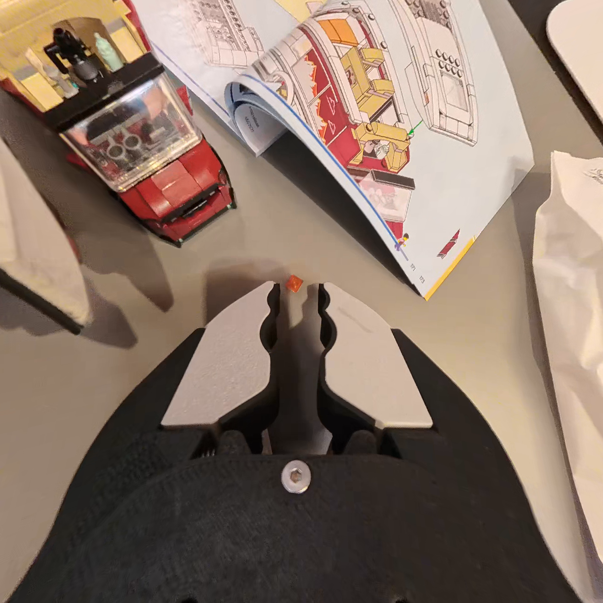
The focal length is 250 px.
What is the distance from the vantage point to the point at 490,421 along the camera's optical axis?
147mm

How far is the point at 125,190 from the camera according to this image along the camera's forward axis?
114 millimetres

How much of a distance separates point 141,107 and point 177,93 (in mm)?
16

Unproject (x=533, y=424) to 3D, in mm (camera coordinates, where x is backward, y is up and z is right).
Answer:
(-148, -72, 135)

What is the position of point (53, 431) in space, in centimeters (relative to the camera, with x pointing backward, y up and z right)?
(-13.3, -6.9, -13.1)

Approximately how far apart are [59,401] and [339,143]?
0.647 ft

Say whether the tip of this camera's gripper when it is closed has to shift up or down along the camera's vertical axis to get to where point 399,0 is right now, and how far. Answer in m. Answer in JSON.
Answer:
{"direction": "up", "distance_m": 0.140}

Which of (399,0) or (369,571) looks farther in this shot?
(399,0)

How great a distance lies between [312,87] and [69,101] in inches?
3.84

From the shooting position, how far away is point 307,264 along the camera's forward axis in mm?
155

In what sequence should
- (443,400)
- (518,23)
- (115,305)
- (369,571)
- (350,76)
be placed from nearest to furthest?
1. (369,571)
2. (443,400)
3. (350,76)
4. (115,305)
5. (518,23)

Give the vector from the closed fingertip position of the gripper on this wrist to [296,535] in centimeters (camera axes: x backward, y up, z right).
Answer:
(10.2, -4.8, 0.0)

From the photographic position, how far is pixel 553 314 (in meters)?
0.14

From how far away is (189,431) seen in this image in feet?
0.20

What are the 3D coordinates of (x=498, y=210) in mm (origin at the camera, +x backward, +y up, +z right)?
(-167, 60, 130)

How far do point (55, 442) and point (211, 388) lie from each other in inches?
5.12

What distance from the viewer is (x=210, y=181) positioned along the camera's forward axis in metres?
0.12

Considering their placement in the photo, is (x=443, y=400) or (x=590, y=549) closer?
(x=443, y=400)

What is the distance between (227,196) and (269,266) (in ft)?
0.15

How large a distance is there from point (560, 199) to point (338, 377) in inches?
6.69

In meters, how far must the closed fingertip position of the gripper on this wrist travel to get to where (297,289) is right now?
0.005

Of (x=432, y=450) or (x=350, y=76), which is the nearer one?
(x=432, y=450)

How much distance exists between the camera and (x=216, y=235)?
154mm

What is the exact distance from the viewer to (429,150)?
13.5cm

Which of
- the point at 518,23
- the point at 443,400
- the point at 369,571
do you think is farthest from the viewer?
the point at 518,23

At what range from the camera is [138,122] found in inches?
4.31

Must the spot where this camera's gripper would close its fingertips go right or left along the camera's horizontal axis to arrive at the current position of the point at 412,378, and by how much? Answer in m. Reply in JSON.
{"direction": "right", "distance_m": 0.034}
